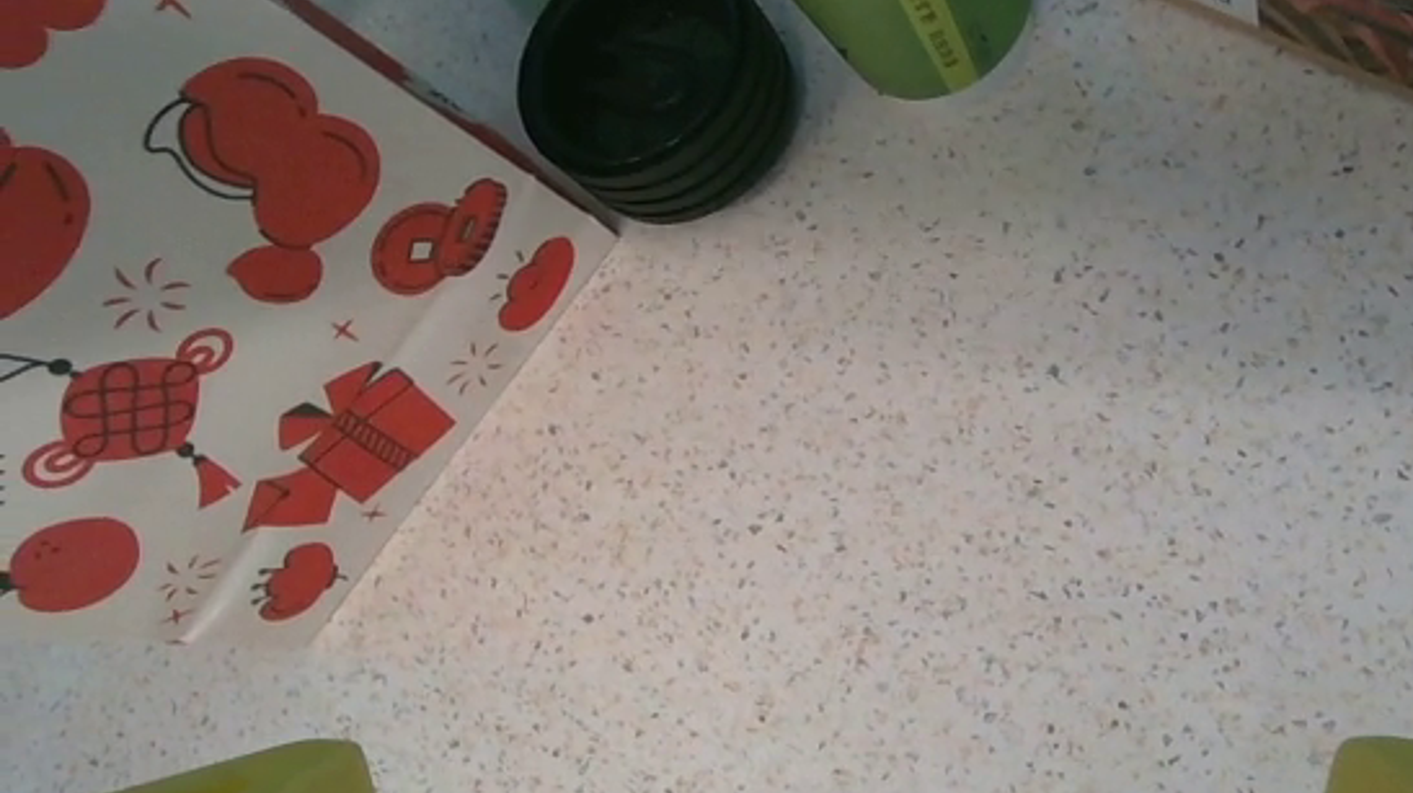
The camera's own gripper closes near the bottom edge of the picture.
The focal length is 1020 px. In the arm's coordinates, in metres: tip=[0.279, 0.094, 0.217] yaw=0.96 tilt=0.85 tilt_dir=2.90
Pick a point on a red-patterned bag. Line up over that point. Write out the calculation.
Red-patterned bag: at (207, 275)
Spot straight below the gripper: (1132, 755)
Gap right in the picture ≈ -0.225 m
Gap up in the picture ≈ 0.130 m
Picture right, in the arm's axes = (cos(yaw), sin(yaw)) = (cos(0.96), sin(0.96)) = (0.574, 0.819)
Picture up, in the arm's axes = (-sin(yaw), cos(yaw)) = (-0.819, 0.574)
Move = gap right × picture right + gap up × picture up = -0.225 × (0.574, 0.819) + 0.130 × (-0.819, 0.574) = (-0.236, -0.110) m
Target = tip + move = (0.279, 0.094) + (-0.236, -0.110) = (0.043, -0.016) m
Length of the move = √((-0.236)² + (-0.110)²) = 0.260 m
Lined up to begin with (within 0.02 m)? 0.260 ≥ 0.02, so no
